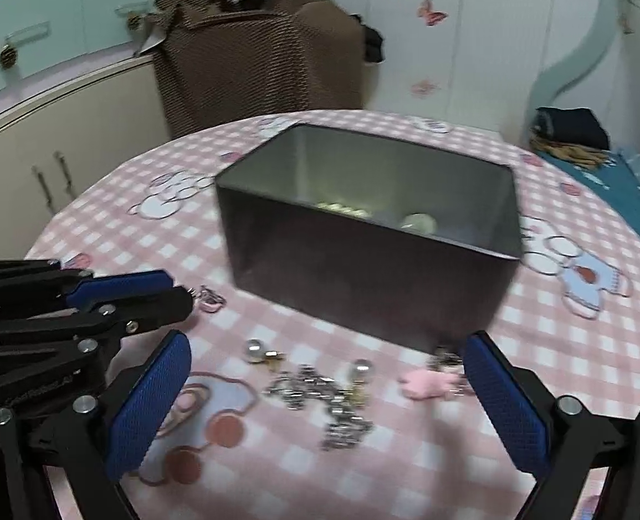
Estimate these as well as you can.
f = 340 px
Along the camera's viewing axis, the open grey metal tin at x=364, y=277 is 14.7cm out.
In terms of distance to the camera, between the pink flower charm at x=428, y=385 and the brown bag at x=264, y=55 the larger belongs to the brown bag.
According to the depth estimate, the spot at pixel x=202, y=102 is 86.1cm from the camera.
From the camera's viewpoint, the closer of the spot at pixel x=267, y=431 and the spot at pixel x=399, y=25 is the spot at pixel x=267, y=431.
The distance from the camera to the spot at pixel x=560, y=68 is 100.9cm.
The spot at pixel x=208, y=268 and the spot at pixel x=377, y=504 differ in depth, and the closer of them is the spot at pixel x=377, y=504.
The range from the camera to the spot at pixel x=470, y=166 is 18.4cm.
